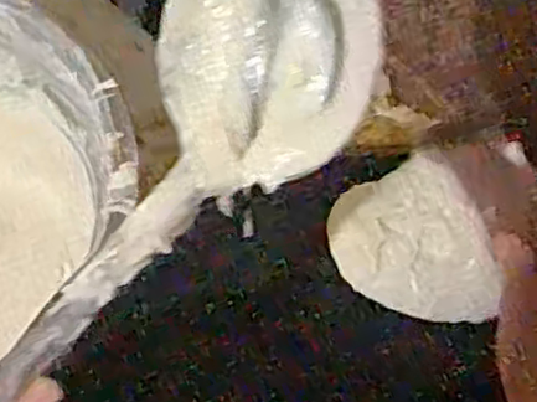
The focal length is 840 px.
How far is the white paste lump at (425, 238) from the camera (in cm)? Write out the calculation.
Opposite edges: (327, 238), (491, 238)
Real size ≈ 10.2 cm
Apparent size = 491 - 327 = 164 px
Distance = focal length × real size / apparent size = 840 × 10.2 / 164 = 52.2 cm
